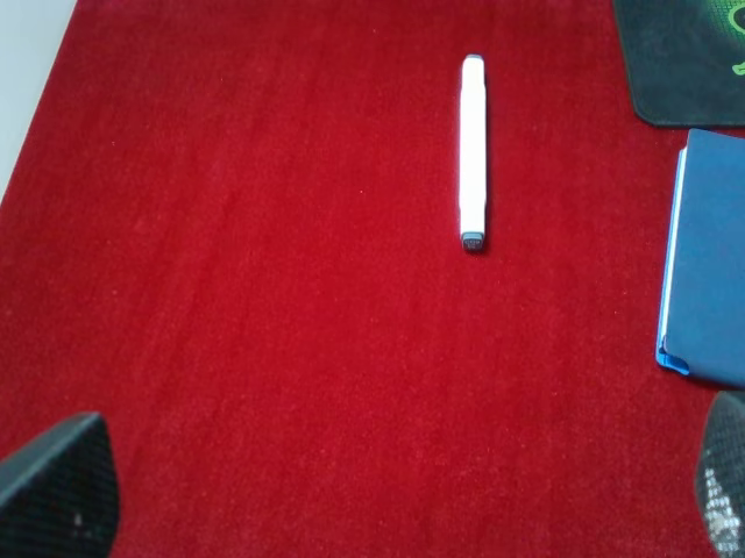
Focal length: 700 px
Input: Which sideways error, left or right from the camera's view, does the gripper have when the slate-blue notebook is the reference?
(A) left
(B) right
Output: (A) left
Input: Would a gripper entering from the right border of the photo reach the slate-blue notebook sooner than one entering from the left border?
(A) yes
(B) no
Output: (A) yes
